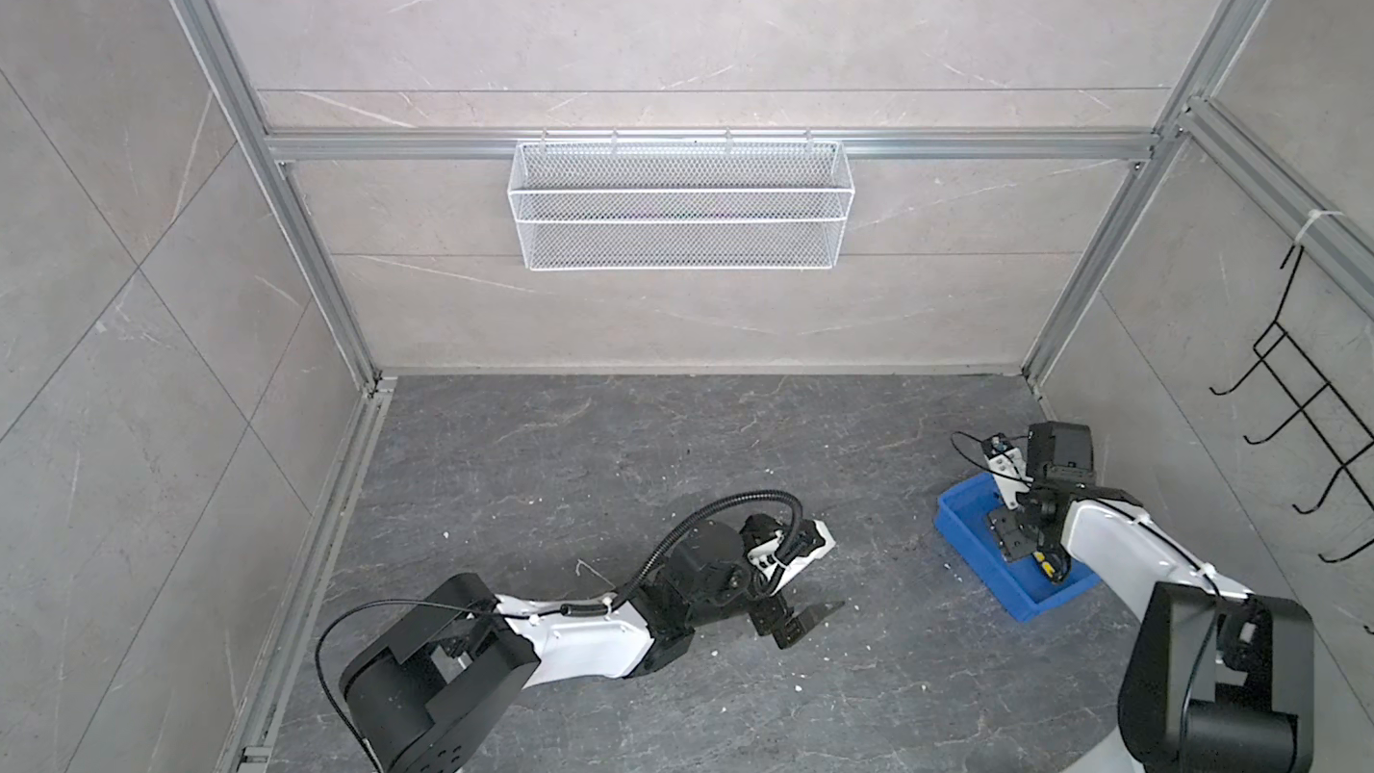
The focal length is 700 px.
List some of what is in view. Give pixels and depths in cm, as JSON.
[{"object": "white wire mesh basket", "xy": [567, 217], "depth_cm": 95.9}]
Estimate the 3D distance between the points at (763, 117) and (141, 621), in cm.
94.4
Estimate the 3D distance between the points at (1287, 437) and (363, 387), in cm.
133.5
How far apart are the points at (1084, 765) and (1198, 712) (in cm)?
15.8
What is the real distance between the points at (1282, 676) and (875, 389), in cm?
79.1
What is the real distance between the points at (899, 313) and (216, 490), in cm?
103.9
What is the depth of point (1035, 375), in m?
1.263
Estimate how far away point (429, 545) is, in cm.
101.4
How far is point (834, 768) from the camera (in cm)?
82.1
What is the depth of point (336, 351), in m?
1.184
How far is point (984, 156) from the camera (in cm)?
96.6
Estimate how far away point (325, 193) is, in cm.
101.1
